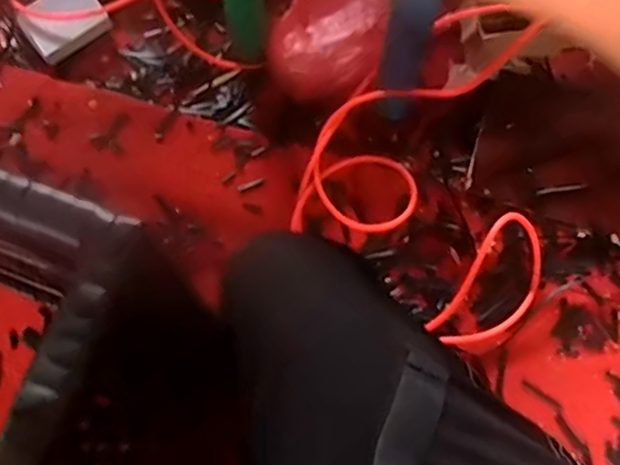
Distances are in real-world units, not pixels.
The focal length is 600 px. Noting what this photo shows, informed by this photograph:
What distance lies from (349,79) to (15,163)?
51.7 centimetres

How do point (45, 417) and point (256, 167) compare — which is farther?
point (256, 167)

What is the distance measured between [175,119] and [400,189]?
360 mm

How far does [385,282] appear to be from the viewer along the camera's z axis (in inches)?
33.87

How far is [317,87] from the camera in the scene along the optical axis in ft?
2.86

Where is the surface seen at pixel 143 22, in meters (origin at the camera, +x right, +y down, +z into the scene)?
(-0.277, -0.350, 0.996)

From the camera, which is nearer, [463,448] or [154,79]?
[463,448]

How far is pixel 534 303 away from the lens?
33.29 inches

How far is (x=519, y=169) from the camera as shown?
0.90 m

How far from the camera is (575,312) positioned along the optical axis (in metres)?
0.84

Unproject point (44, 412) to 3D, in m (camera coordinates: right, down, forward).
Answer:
(-0.088, 0.059, 0.198)

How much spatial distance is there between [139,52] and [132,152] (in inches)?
7.38

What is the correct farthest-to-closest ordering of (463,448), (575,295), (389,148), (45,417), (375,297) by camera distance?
(389,148), (575,295), (375,297), (463,448), (45,417)

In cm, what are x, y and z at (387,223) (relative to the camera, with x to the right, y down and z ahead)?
(11.1, -1.3, 86.9)

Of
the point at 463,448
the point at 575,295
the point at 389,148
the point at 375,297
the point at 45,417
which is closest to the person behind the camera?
the point at 45,417

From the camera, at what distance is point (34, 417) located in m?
0.20

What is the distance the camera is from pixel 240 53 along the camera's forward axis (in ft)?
3.18

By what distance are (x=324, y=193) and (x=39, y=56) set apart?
1.728 ft

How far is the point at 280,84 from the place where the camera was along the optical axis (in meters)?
0.95

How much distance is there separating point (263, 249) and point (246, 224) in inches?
15.79

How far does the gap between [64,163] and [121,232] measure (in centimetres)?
74.6

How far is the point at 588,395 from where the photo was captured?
0.81 m
